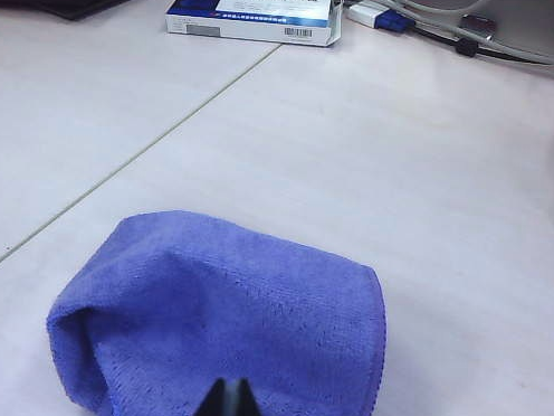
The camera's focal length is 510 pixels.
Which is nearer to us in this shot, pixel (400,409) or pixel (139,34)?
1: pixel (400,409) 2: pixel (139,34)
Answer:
1
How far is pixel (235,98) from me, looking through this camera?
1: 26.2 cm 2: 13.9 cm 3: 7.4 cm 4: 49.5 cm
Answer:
4
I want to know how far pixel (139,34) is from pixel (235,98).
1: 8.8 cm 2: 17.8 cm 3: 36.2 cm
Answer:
2
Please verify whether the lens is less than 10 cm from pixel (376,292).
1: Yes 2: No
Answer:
2
